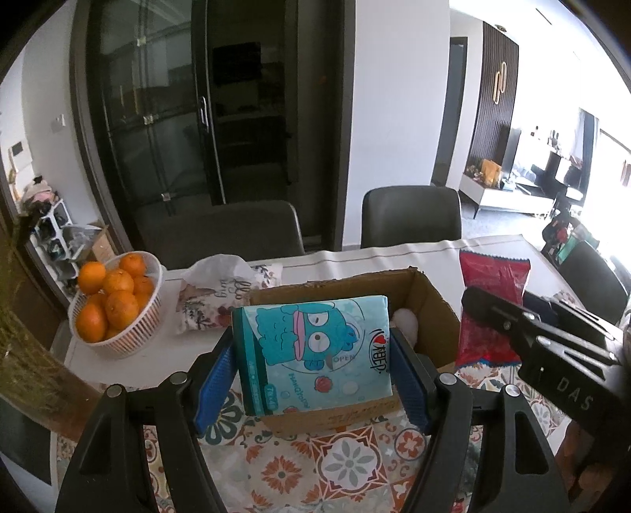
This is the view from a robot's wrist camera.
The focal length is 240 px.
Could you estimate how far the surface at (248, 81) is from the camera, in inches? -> approximately 41.2 inches
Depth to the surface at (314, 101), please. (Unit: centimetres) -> approximately 117.0 centimetres
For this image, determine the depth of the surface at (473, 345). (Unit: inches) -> approximately 4.8 inches
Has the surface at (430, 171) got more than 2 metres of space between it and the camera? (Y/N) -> N
